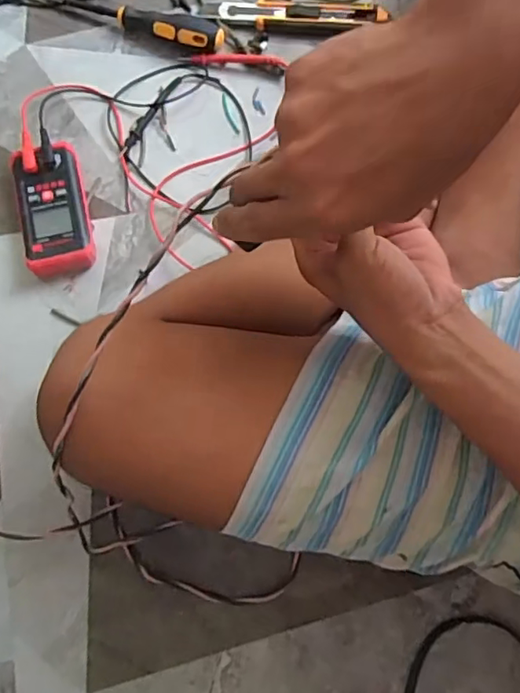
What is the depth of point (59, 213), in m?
0.495
